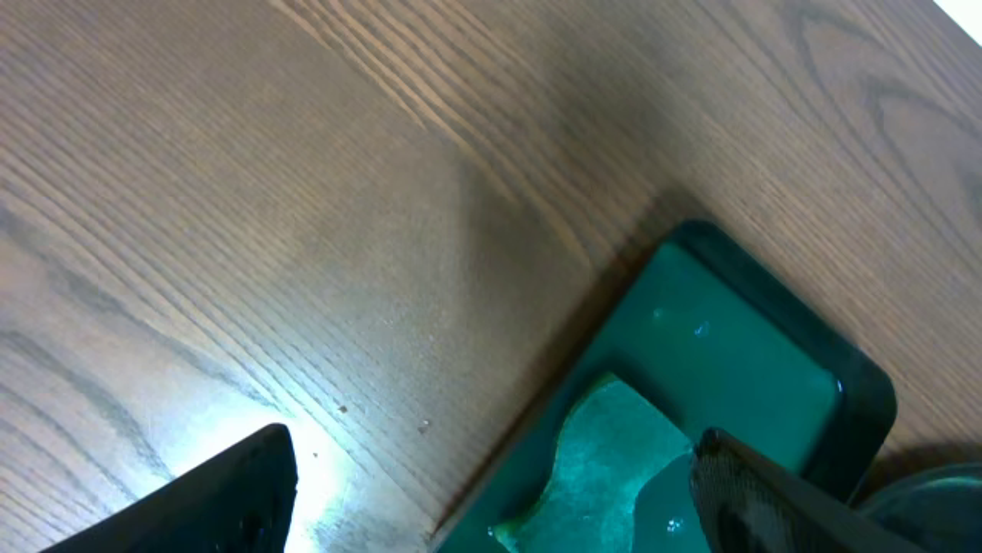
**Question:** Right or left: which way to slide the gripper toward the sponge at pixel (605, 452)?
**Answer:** For the sponge at pixel (605, 452), it's right.

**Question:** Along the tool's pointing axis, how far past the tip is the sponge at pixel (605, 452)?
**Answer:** 0.139 metres from the fingertips.

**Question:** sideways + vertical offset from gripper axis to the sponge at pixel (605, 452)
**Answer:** Shift 0.063 metres right and 0.141 metres down.

